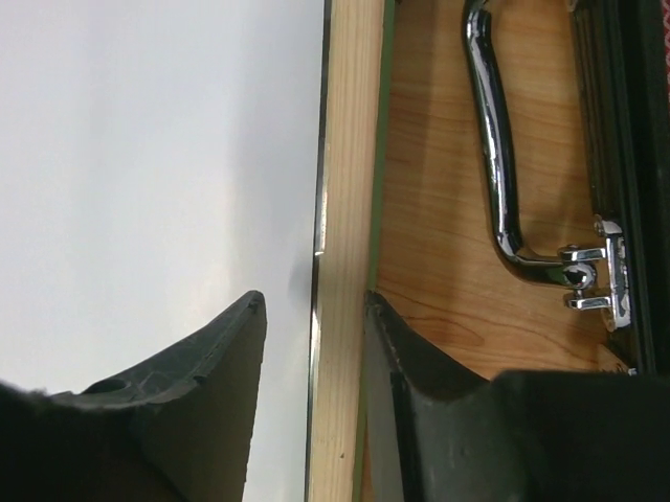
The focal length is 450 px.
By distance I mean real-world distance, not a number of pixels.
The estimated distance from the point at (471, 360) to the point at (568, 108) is 100 mm.
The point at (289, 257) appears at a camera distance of 189 mm.
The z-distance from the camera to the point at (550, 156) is 162 mm.
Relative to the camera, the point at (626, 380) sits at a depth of 35 mm.
